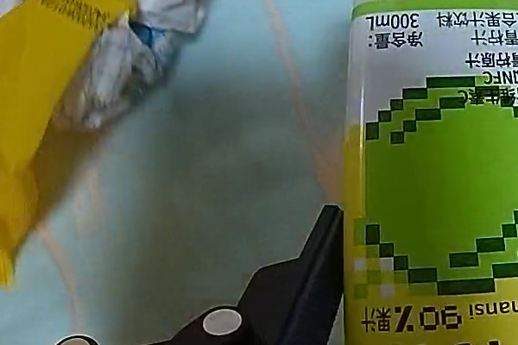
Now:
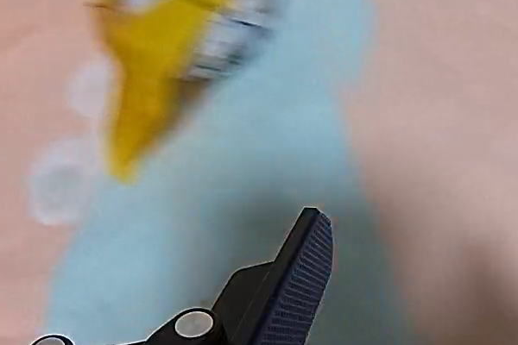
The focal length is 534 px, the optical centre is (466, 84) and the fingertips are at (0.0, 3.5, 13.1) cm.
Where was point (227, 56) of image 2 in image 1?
[119, 92]
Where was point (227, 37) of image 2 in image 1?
[119, 65]
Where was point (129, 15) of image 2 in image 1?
out of view
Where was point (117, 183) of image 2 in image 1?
out of view
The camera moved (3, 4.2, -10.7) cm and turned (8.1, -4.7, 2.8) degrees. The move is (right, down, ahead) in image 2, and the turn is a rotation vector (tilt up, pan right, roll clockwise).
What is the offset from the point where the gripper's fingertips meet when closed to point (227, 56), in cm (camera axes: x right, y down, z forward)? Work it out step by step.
Match in image 1: (119, 92)
Lens distortion: noticeable, but triangulation still works here
Without the rotation = (119, 92) rotated by (-8.1, 4.7, -2.8) degrees = (177, 181)
Disparity in y = 181 - 56 = 125 px
Pixels from centre = 181 - 84 = 97 px
Depth = (focal length * move down - pixels from centre * move ahead) / disparity = (534 * 4.2 - 97 * (-10.7)) / 125 = (2242.8 - (-1037.9)) / 125 = 3280.7 / 125 = 26.2 cm
Right of the camera ≈ -12.7 cm
Down from the camera ≈ -1.5 cm
From the fingertips = (right, down, depth) - fingertips = (-12.7, -1.5, 26.2) - (0.0, 3.5, 13.1) = (-12.7, -5.0, 13.1) cm
Between the fingers? no
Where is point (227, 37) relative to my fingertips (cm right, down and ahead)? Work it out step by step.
Match in image 1: (119, 65)
Lens distortion: noticeable, but triangulation still works here
Without the rotation = (119, 65) rotated by (-8.1, 4.7, -2.8) degrees = (177, 155)
Disparity in y = 155 - 37 = 118 px
Pixels from centre = 155 - 84 = 71 px
Depth = (focal length * move down - pixels from centre * move ahead) / disparity = (534 * 4.2 - 71 * (-10.7)) / 118 = (2242.8 - (-759.7)) / 118 = 3002.5 / 118 = 25.4 cm
Right of the camera ≈ -12.3 cm
Down from the camera ≈ -2.4 cm
From the fingertips = (right, down, depth) - fingertips = (-12.3, -2.4, 25.4) - (0.0, 3.5, 13.1) = (-12.3, -5.9, 12.3) cm
Between the fingers? no
